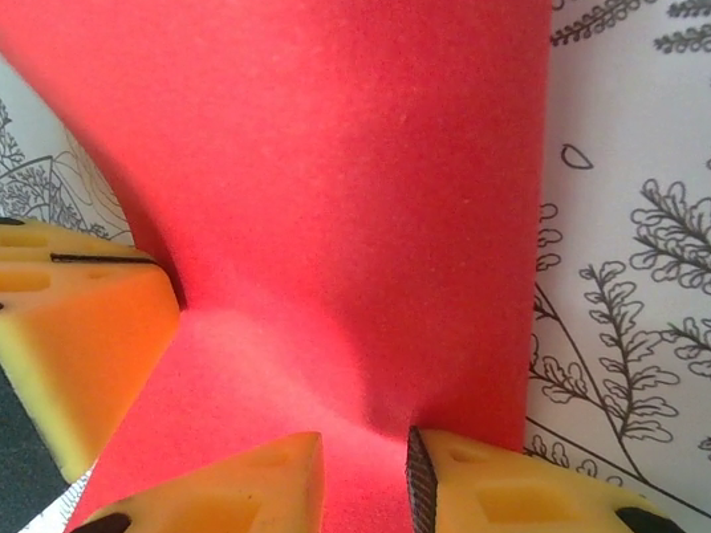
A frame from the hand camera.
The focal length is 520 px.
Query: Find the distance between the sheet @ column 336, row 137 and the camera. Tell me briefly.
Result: Looking through the camera, the sheet @ column 336, row 137 is about 77 mm away.
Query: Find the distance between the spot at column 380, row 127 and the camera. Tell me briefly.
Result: Looking through the camera, the spot at column 380, row 127 is about 73 mm away.
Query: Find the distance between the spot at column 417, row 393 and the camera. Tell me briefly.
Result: Looking through the camera, the spot at column 417, row 393 is about 88 mm away.
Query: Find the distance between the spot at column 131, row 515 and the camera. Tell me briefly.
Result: Looking through the camera, the spot at column 131, row 515 is about 63 mm away.
